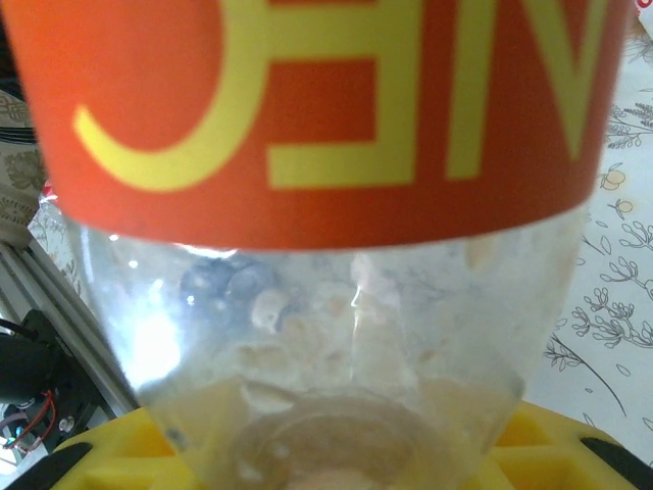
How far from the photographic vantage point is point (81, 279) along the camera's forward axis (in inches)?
18.71

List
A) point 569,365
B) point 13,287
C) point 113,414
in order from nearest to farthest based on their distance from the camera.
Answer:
point 569,365 → point 113,414 → point 13,287

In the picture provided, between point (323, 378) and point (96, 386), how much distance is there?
43.2 centimetres

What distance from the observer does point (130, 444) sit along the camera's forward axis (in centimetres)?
6.4

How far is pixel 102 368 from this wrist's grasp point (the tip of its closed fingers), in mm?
400

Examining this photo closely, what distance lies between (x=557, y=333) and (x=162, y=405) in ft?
0.735

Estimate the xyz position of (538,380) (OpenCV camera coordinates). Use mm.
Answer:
(116, 75, 219)

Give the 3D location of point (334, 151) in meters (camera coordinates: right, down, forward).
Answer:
(0.001, -0.010, 0.045)

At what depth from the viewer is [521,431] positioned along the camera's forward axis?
0.069 metres

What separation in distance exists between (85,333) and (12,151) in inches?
14.14

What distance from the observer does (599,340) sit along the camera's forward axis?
212mm

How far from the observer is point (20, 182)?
2.037ft

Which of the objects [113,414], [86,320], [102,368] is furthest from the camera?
[86,320]

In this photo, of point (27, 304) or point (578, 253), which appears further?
point (27, 304)

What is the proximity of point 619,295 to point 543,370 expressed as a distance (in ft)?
0.190

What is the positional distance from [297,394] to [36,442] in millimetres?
479

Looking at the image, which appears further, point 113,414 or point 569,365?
point 113,414

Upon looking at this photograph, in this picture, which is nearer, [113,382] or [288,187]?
[288,187]

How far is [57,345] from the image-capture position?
441 mm

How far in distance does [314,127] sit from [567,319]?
9.11 inches

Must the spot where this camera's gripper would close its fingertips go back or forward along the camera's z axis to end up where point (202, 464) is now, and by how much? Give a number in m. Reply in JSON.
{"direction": "back", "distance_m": 0.037}

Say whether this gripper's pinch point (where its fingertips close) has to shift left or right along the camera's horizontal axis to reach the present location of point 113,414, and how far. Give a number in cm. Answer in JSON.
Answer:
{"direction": "left", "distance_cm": 20.4}

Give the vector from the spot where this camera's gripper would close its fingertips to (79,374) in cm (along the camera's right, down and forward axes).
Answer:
(-25.9, 9.8, 31.3)

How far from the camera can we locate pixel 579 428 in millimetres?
65

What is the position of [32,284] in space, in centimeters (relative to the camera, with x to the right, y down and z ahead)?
(-40.7, 5.4, 53.9)

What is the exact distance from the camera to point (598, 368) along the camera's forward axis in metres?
0.208

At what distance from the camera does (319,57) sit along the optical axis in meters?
0.041
